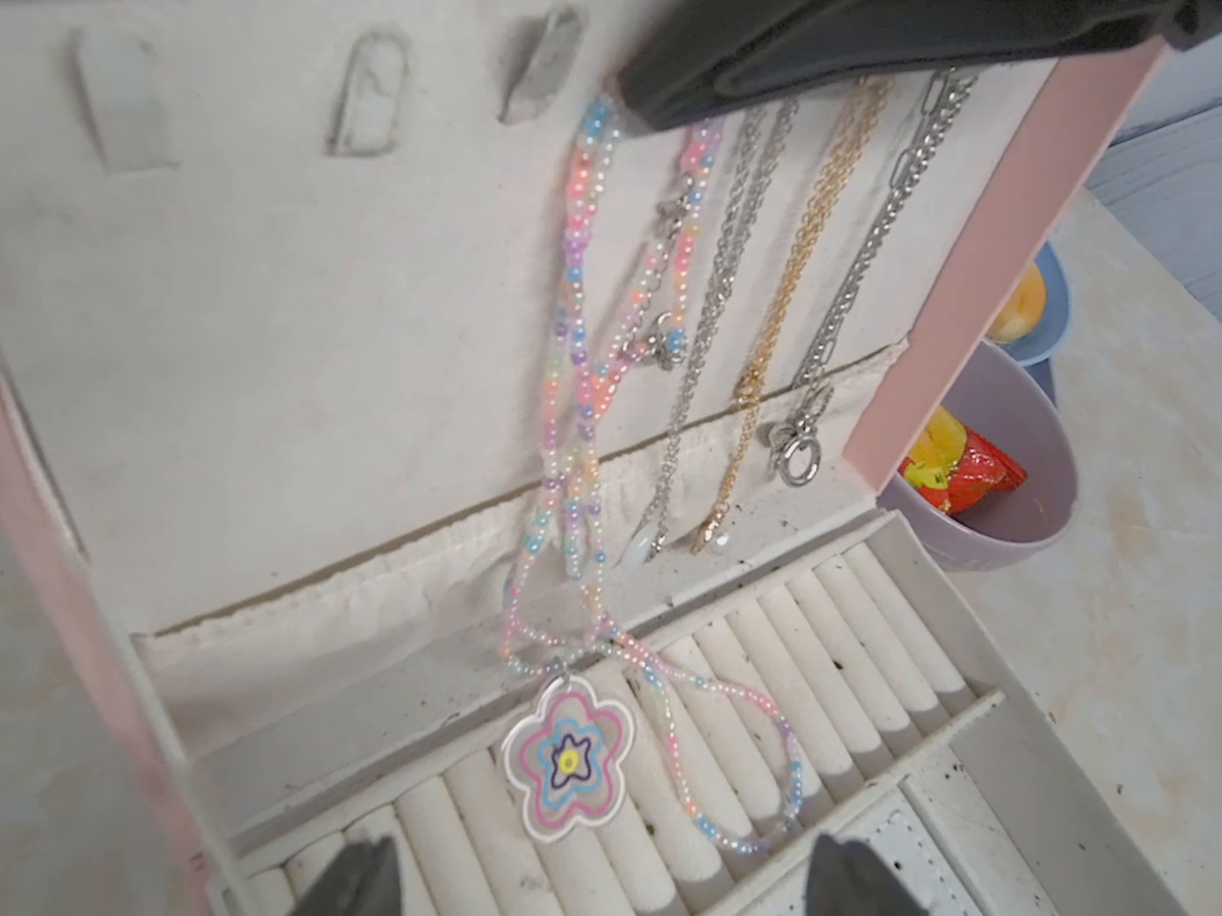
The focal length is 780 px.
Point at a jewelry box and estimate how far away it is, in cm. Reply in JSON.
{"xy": [179, 55], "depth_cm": 8.1}
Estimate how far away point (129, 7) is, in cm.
7.6
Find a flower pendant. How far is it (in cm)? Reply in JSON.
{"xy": [567, 743], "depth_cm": 19.8}
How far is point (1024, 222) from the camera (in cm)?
20.1
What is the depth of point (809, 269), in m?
0.181
